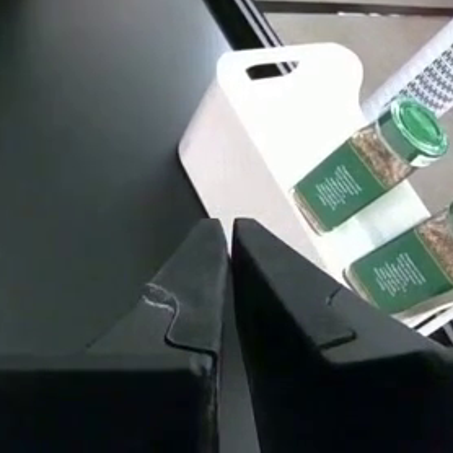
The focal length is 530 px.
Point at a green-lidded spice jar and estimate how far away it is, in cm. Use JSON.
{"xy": [401, 142], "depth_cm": 31.6}
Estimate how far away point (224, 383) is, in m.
0.30
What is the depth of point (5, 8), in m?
0.39
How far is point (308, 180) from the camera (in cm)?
37.8
